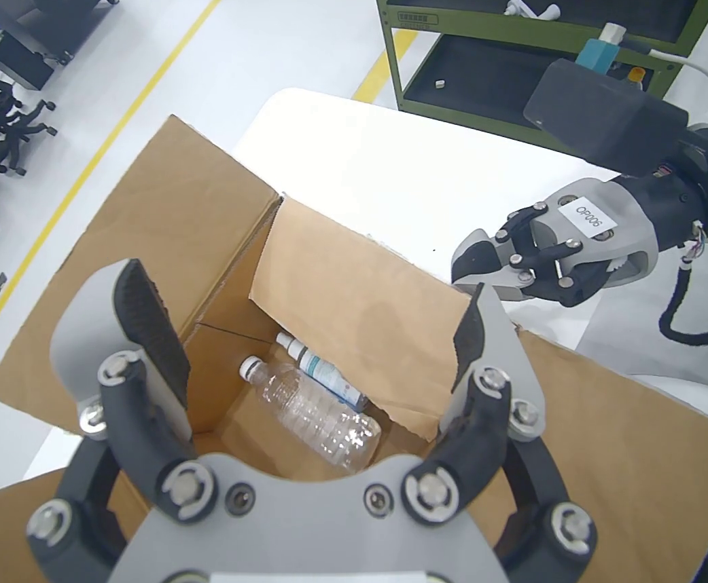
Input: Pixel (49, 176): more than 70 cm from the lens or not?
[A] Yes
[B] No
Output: [A]
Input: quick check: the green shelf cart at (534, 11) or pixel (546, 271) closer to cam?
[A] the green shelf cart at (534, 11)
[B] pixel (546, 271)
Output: [B]
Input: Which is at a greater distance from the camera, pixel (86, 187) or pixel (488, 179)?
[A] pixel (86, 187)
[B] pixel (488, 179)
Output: [A]
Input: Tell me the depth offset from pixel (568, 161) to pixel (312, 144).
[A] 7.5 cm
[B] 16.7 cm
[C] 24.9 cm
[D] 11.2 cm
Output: [D]
